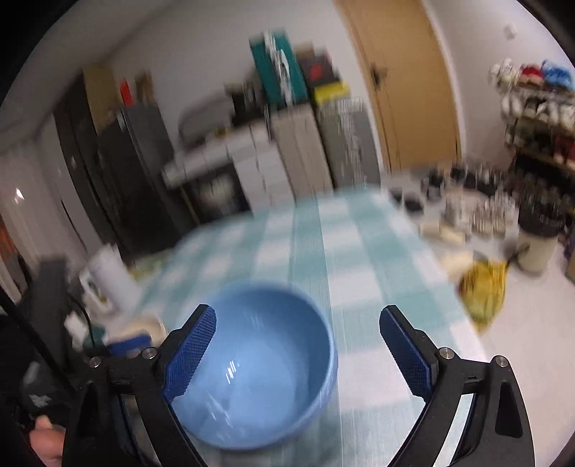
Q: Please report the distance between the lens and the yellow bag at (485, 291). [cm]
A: 50.1 cm
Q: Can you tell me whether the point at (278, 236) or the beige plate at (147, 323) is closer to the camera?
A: The beige plate at (147, 323)
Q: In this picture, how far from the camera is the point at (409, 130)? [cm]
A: 166.3 cm
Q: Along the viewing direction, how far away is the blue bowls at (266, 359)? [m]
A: 0.232 m
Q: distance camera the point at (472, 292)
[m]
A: 0.541 m
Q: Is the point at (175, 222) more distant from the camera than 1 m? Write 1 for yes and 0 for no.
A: 1
